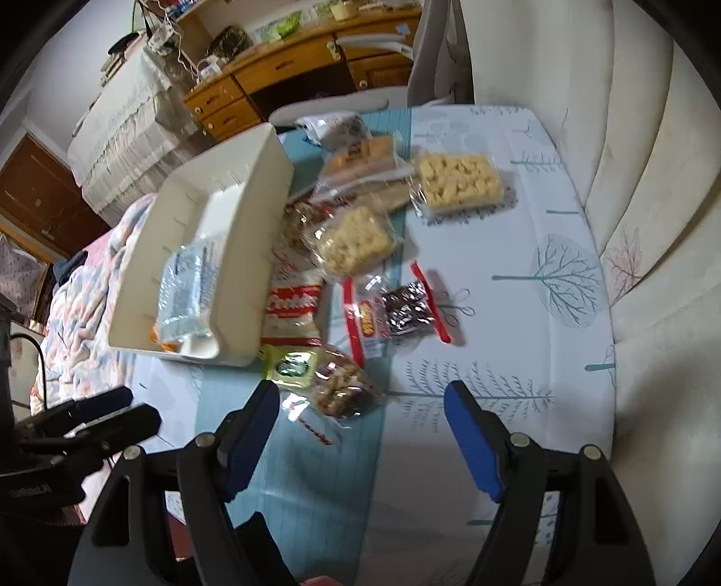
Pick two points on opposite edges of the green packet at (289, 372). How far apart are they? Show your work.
Physical span ~ 4.2 cm
Edge pixels: (289, 390), (291, 346)
Apparent span = sqrt((291 - 289)**2 + (390 - 346)**2) = 44 px
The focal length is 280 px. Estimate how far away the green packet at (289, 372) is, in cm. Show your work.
Distance from the camera = focal length * physical span / apparent span = 280 * 4.2 / 44 = 26.7 cm
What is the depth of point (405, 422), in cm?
22.1
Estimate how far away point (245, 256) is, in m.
0.255
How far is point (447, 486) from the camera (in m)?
0.192
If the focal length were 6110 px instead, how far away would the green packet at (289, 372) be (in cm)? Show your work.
Distance from the camera = focal length * physical span / apparent span = 6110 * 4.2 / 44 = 583.2 cm
